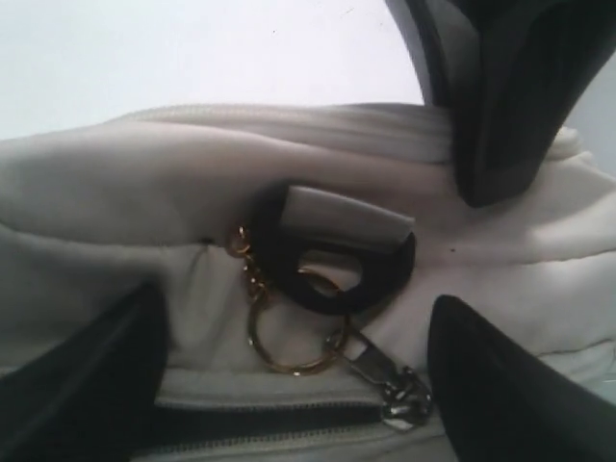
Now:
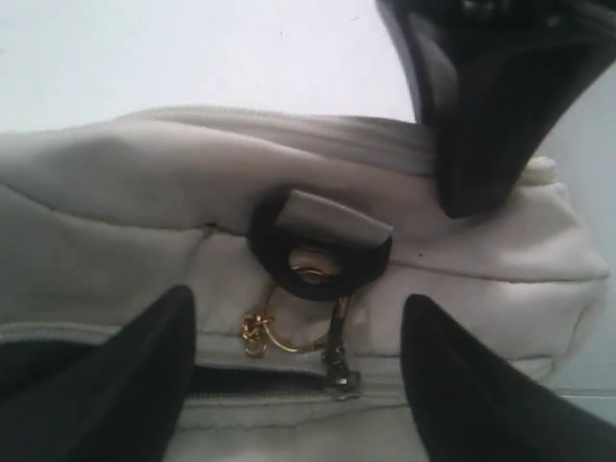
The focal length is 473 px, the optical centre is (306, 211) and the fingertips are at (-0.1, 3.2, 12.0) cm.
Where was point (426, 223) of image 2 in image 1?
[451, 214]
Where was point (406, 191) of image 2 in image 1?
[423, 181]
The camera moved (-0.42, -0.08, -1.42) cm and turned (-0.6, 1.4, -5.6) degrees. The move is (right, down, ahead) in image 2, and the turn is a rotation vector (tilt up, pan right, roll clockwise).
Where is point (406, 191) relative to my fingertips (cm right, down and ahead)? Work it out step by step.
Match in image 1: (423, 181)
Lens distortion: small
Corrected for the turn = (423, 181) rotated by (0.6, -1.4, 5.6) degrees = (413, 187)
Shift in x = 413 - 406 = 7 px, too small to triangulate
Depth ≈ 14.7 cm
Right of the camera = (x - centre x) × depth / focal length = (406 - 306) × 14.7 / 473 = 3.1 cm
Down from the camera = (y - centre y) × depth / focal length = (191 - 211) × 14.7 / 473 = -0.6 cm
From the fingertips = (right, down, depth) - fingertips = (3.1, -0.6, 14.7) - (-0.1, 3.2, 12.0) = (3.2, -3.8, 2.7) cm
Between the fingers? no
